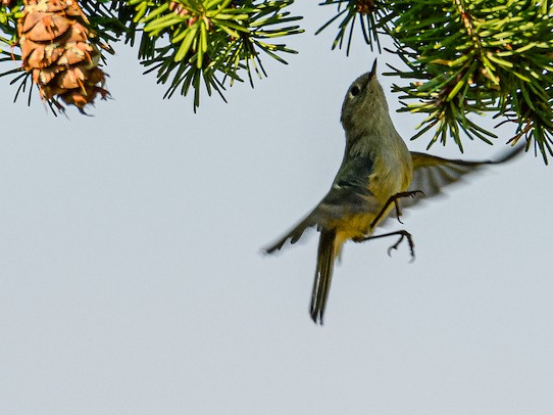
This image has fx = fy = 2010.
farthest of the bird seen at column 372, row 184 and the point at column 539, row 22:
bird seen at column 372, row 184
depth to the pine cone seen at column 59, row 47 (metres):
0.644
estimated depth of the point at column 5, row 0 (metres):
0.656
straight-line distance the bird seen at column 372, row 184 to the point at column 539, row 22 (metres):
0.159
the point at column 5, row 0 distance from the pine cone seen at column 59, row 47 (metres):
0.028
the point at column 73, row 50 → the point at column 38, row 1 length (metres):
0.021
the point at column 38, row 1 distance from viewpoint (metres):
0.649
